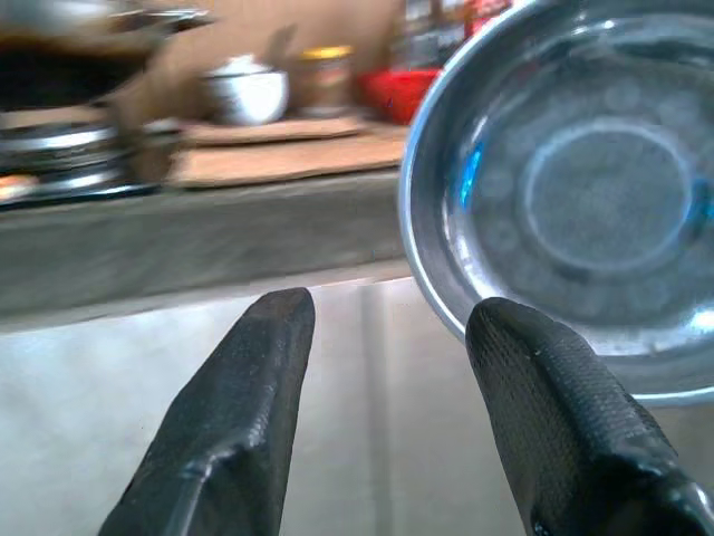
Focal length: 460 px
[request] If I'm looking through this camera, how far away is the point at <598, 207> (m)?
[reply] It's 0.182 m away.
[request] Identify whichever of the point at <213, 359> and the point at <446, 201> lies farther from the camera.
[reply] The point at <446, 201> is further away.
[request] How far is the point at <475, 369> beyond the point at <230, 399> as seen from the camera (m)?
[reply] It's 0.038 m deeper.
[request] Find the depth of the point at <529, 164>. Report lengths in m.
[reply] I'd say 0.190 m.
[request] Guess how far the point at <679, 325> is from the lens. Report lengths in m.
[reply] Estimated at 0.168 m.
